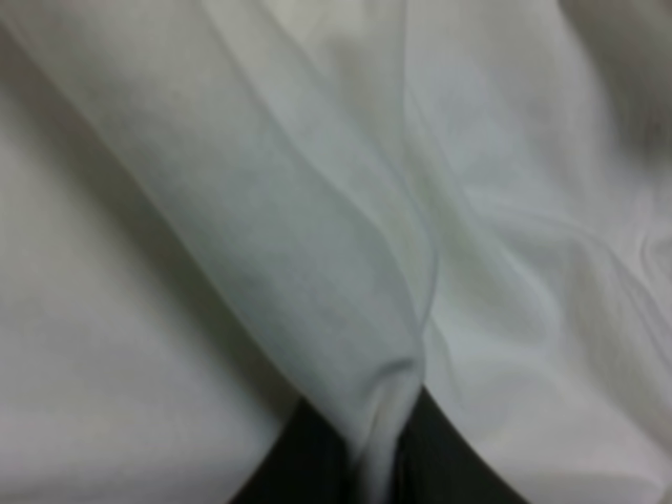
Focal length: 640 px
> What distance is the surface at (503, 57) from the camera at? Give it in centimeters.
16.6 cm
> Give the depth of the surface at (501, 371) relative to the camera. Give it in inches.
6.7 in
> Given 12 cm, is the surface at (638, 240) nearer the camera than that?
No
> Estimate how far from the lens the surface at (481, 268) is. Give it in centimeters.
16.5 cm
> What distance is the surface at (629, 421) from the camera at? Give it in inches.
7.4 in
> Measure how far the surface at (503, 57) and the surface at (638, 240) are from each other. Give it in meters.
0.068 m
